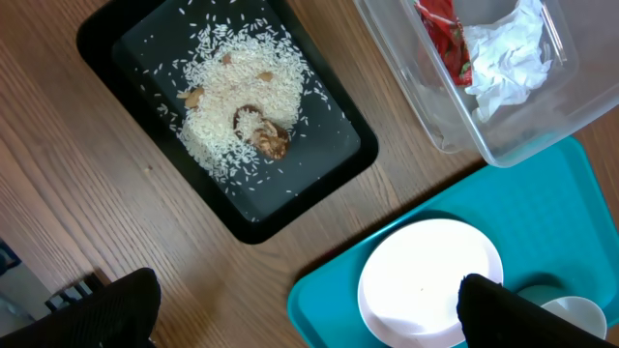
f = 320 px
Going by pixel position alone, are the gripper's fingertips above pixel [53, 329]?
yes
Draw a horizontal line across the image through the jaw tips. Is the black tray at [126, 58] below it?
no
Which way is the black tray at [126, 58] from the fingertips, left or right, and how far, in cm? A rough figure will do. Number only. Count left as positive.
+19
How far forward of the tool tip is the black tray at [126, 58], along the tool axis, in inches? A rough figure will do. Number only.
11
